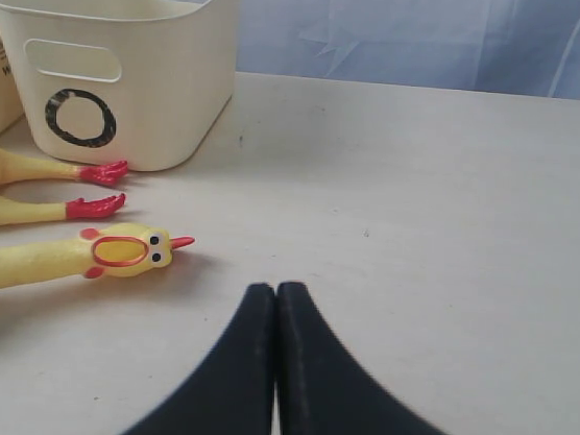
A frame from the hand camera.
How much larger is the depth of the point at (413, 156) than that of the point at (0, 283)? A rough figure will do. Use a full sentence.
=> Behind the point at (0, 283), at a greater camera distance, sits the point at (413, 156), by 20 cm.
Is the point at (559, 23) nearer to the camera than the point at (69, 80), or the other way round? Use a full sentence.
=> Looking at the point at (69, 80) and the point at (559, 23), what sits nearer the lens is the point at (69, 80).
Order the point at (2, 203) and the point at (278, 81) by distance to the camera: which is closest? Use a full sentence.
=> Between the point at (2, 203) and the point at (278, 81), the lens is nearest to the point at (2, 203).
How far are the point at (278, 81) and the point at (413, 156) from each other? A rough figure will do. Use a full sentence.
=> The point at (278, 81) and the point at (413, 156) are 22 cm apart.
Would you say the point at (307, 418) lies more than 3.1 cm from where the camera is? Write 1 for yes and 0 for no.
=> 1
